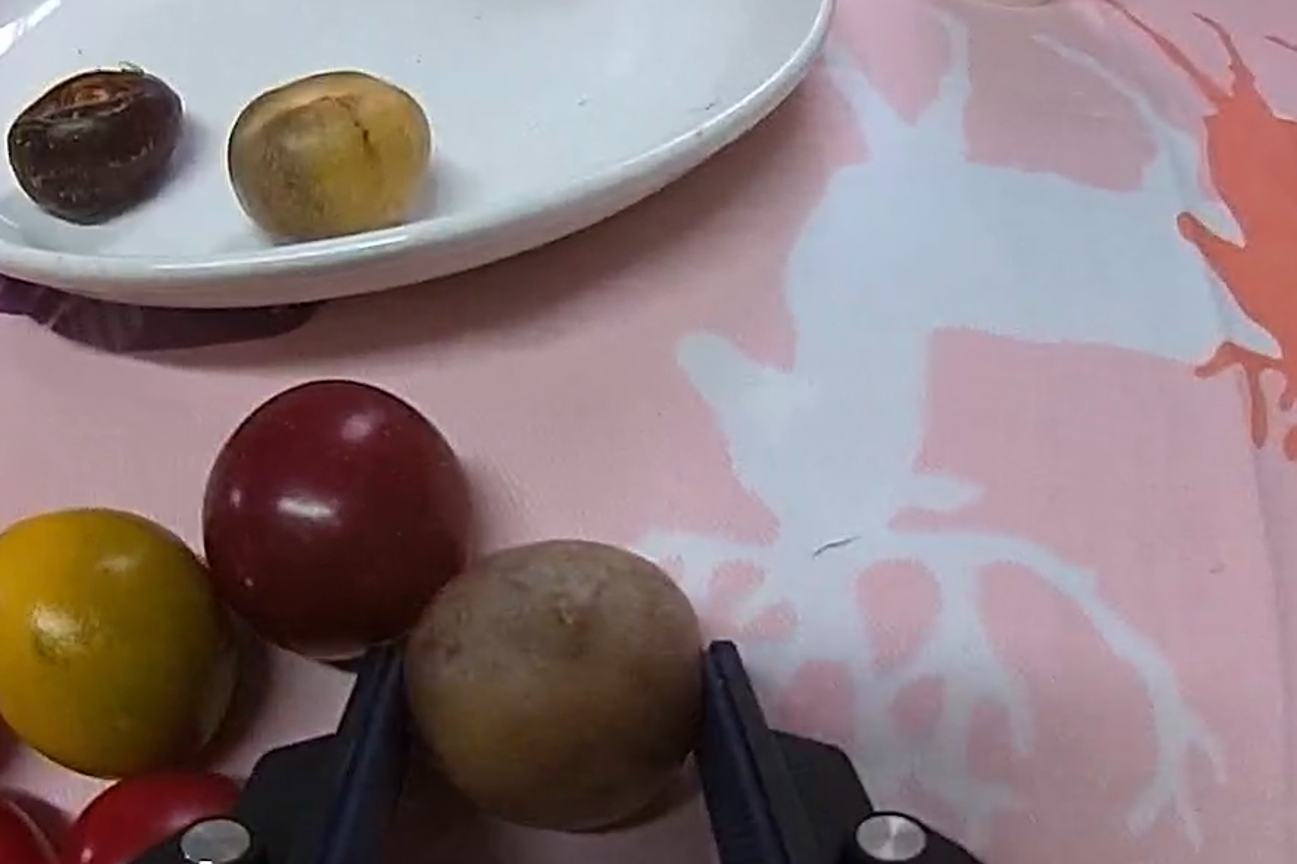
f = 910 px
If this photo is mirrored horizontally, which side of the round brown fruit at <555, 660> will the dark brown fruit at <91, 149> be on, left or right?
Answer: right
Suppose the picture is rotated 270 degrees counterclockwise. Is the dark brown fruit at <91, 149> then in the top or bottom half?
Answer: top
